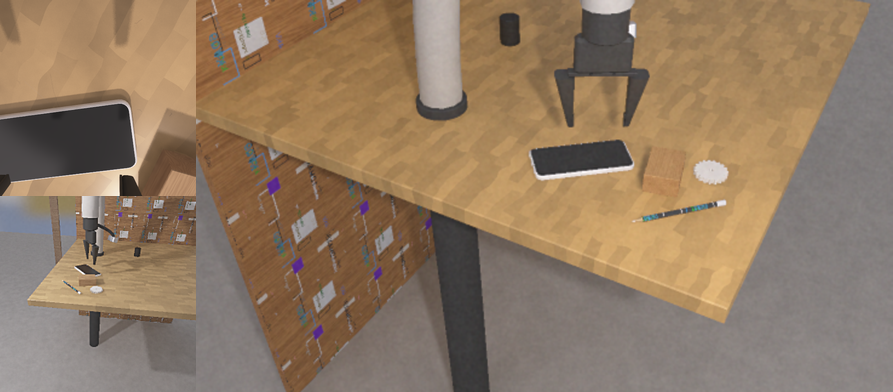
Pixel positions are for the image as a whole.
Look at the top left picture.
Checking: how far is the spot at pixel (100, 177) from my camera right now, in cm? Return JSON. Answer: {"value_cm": 19.8}
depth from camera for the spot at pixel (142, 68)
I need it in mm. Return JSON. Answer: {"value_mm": 156}
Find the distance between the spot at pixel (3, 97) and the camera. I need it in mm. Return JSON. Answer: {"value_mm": 180}
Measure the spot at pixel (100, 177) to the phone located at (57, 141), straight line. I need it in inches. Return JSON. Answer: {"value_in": 2.6}
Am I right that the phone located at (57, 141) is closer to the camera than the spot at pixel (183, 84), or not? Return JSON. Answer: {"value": false}
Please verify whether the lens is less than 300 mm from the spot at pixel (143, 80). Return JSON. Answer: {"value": true}
